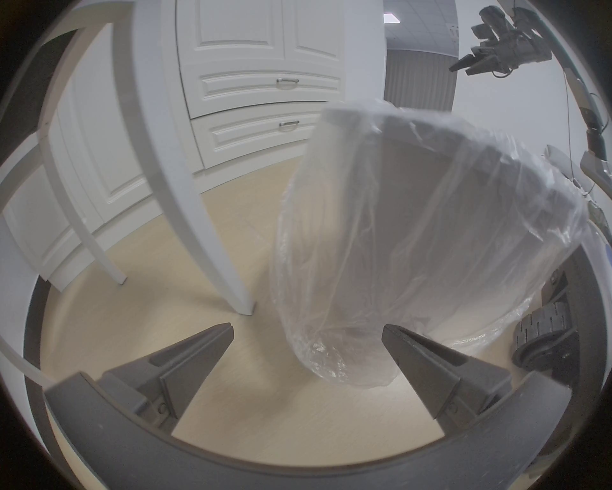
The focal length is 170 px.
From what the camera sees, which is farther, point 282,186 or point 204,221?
point 282,186

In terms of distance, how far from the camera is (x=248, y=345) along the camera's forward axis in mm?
200

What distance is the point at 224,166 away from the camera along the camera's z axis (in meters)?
0.564

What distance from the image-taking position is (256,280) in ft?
0.922

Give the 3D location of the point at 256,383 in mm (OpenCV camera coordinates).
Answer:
(-62, 173, 165)

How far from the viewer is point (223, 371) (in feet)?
0.567

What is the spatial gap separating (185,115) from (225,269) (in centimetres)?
55.9

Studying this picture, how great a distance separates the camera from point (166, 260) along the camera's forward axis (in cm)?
32.2

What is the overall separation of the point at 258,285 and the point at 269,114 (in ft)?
2.152

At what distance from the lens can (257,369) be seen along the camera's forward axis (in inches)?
7.00

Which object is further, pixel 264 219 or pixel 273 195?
pixel 273 195

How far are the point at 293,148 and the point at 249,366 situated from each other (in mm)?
838

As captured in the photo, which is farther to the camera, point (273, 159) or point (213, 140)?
point (273, 159)

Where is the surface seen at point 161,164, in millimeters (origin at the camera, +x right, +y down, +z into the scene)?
(-91, -51, 76)

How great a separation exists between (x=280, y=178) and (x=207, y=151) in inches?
11.34

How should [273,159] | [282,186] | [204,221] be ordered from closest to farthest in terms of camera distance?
[204,221] < [282,186] < [273,159]

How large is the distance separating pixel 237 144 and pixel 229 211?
0.980 feet

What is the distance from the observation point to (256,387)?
161mm

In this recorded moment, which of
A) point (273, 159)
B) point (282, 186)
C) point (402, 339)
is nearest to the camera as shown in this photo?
point (402, 339)

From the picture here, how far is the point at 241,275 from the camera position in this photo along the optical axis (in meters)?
0.291

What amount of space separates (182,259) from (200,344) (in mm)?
349

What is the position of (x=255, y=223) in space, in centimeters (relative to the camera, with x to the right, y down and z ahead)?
(-12.6, -5.6, 40.1)

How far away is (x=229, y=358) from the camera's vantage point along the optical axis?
18.6 cm
